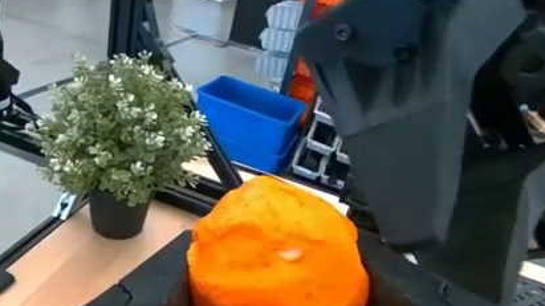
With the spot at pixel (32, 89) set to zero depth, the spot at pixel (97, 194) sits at -221 cm.
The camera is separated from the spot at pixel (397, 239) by 10 cm.
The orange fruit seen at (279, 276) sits 8 cm from the camera.
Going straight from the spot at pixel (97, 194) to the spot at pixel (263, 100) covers 213 cm.
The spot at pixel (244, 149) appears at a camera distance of 231 cm.
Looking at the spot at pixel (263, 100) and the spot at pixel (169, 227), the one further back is the spot at pixel (263, 100).
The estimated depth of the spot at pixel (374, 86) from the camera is 13 cm.
